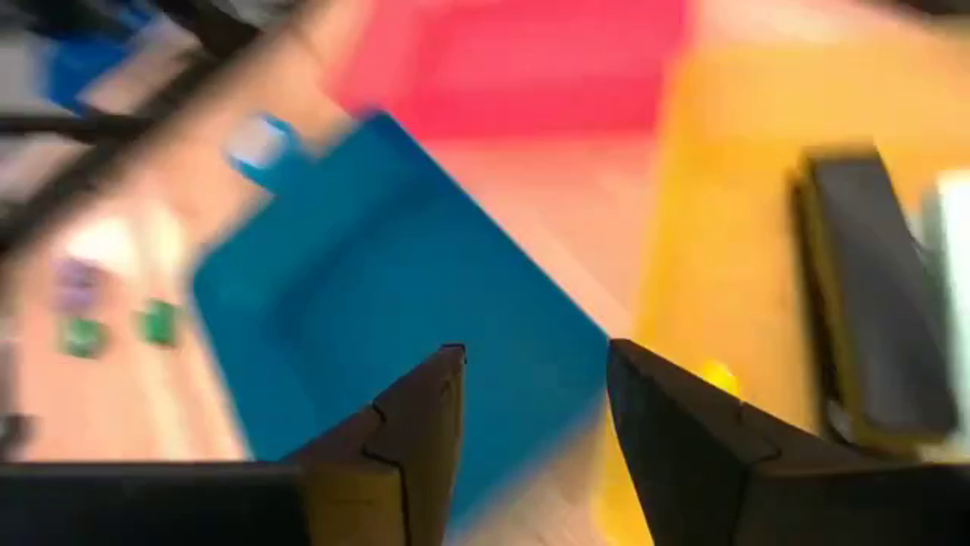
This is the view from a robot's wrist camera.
[INFO] end effector to the black stapler at (872, 310) axial: 0.08 metres
[INFO] sideways offset of the black stapler at (872, 310) from fingertips: Right: 0.14 metres
